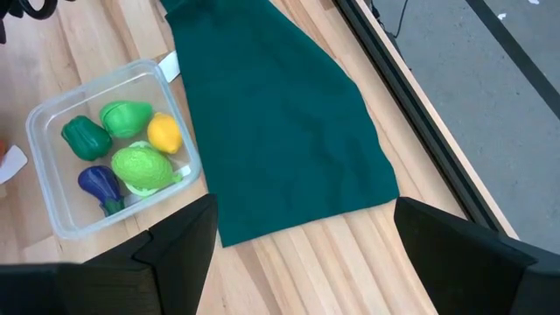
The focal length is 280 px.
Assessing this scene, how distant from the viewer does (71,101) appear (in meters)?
0.339

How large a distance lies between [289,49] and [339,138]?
141 millimetres

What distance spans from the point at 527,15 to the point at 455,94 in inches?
20.87

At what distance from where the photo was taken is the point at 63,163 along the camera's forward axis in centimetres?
38.6

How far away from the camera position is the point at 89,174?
344 millimetres

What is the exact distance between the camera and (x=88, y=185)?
13.54 inches

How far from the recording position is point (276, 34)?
1.276ft

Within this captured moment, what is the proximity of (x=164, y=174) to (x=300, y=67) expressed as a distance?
22.5 centimetres

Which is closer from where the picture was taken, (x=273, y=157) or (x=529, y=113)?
(x=273, y=157)

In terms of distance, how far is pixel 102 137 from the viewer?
34.8cm

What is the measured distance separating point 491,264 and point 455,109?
4.656ft

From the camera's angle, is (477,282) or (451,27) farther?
(451,27)

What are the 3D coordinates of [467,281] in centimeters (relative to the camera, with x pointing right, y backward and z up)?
(5.0, -7.4, -3.2)

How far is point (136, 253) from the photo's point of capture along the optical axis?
62mm

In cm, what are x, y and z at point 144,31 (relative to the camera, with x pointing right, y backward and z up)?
(-20.0, -42.7, 19.2)

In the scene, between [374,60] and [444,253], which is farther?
[374,60]

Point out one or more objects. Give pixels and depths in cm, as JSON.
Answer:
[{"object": "dark green cloth", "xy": [280, 122], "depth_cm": 37.8}]

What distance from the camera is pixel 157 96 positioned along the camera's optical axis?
15.77 inches
